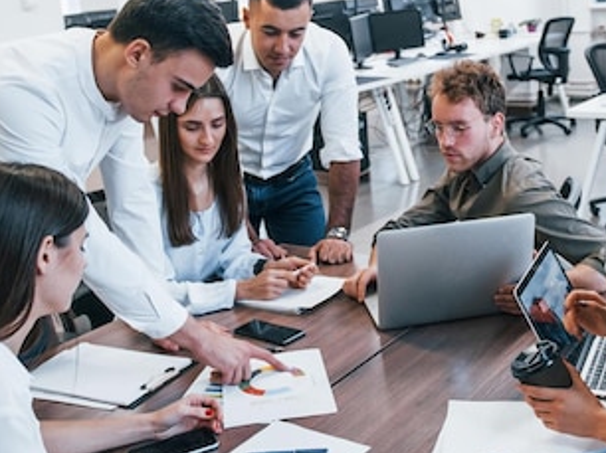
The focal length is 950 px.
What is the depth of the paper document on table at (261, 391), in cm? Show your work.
Edges: (186, 393), (327, 372)
Physical span across the line of sight ≈ 26.1 cm
Apparent span = √((327 − 186)² + (393 − 372)²) = 143 px
Distance = focal length × physical span / apparent span = 950 × 26.1 / 143 = 173.4 cm
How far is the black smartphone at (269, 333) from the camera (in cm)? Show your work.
Edges: (237, 326), (297, 341)
Physical span across the line of sight ≈ 13.4 cm
Apparent span = √((297 − 237)² + (341 − 326)²) = 62 px
Distance = focal length × physical span / apparent span = 950 × 13.4 / 62 = 205.3 cm
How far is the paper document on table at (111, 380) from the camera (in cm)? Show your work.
Edges: (30, 388), (192, 361)
Physical span across the line of sight ≈ 32.5 cm
Apparent span = √((192 − 30)² + (388 − 361)²) = 164 px
Distance = focal length × physical span / apparent span = 950 × 32.5 / 164 = 188.3 cm
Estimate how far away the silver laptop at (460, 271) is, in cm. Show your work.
Edges: (375, 280), (533, 258)
Physical span across the line of sight ≈ 33.2 cm
Apparent span = √((533 − 375)² + (280 − 258)²) = 160 px
Distance = focal length × physical span / apparent span = 950 × 33.2 / 160 = 197.1 cm
